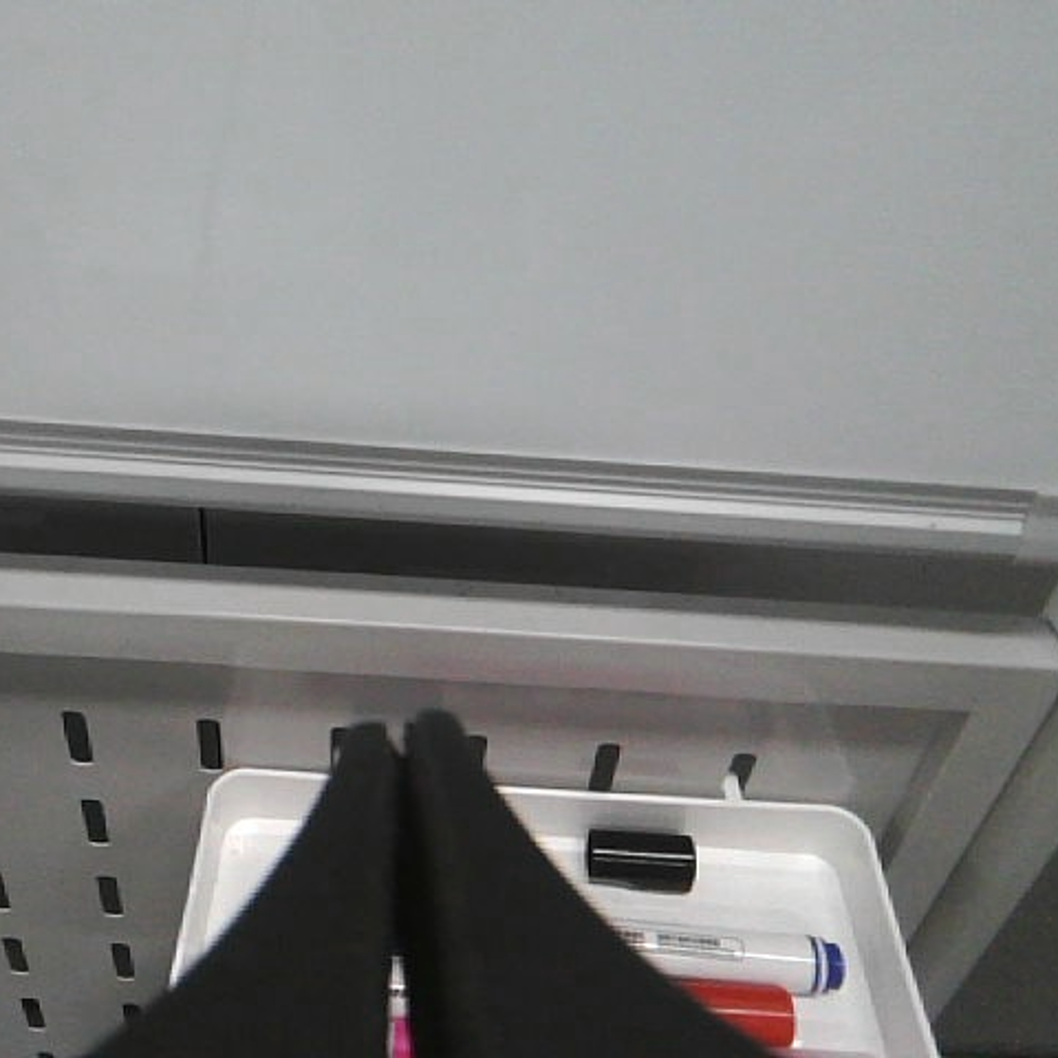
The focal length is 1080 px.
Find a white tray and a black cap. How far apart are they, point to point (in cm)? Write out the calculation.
White tray: pixel (840, 847), depth: about 33.0 cm
Black cap: pixel (642, 856), depth: about 33.0 cm
Gap in the image plane: about 6.0 cm
Depth gap = 33.0 - 33.0 = 0.0 cm
Straight-line distance = sqrt(gap in the image plane^2 + depth gap^2) = sqrt(6.0^2 + 0.0^2) = 6.0 cm
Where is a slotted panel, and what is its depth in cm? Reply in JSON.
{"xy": [27, 838], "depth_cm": 37.5}
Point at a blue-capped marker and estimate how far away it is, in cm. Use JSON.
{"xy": [730, 955], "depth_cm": 30.5}
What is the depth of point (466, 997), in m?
0.066
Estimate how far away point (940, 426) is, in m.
0.254
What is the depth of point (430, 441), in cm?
25.6
